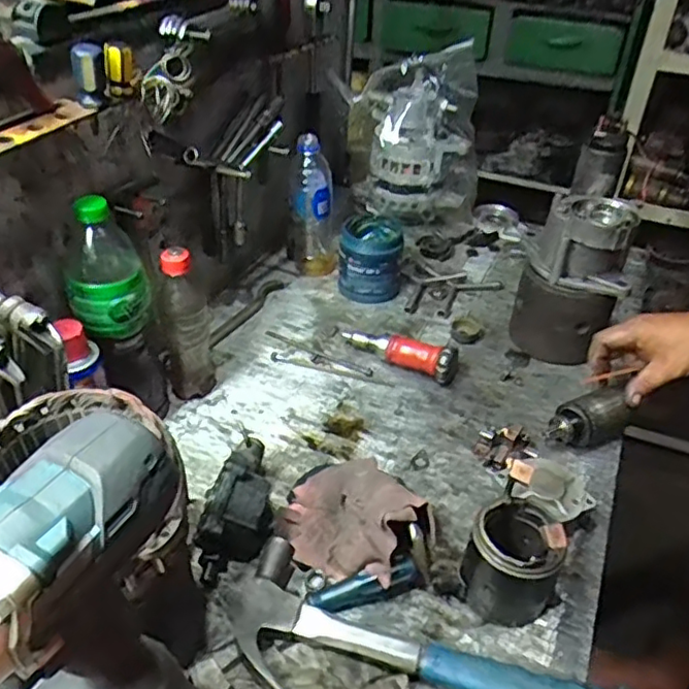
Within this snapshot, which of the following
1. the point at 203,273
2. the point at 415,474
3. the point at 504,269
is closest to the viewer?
the point at 415,474

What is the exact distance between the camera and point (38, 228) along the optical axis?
1.992ft

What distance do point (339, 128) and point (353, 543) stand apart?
2.517 feet

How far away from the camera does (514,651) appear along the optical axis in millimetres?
566

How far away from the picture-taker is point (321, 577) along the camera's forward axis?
60.7 centimetres

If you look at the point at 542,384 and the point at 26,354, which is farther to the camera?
the point at 542,384

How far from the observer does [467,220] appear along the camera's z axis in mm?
1170

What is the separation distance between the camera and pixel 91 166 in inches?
25.42

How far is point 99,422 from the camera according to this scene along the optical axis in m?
0.294

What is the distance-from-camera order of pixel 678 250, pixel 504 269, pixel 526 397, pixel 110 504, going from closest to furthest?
pixel 110 504
pixel 526 397
pixel 504 269
pixel 678 250

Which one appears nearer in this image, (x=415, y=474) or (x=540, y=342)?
(x=415, y=474)

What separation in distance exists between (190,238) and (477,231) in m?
0.516

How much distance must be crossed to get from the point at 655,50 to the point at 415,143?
662 millimetres

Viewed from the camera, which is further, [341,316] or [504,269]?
[504,269]

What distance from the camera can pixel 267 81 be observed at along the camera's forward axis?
87.8cm

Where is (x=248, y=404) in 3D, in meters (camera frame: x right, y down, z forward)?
(-0.118, 0.074, 0.793)

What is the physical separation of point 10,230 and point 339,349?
43.3cm

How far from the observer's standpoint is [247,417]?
0.777 m

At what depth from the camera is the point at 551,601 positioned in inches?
23.71

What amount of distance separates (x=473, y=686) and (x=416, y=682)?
0.153 feet

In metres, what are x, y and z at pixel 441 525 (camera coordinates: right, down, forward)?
(0.101, 0.187, 0.668)

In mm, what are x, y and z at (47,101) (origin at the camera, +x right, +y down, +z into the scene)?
(-255, -209, 556)

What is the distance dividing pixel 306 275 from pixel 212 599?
1.847 ft
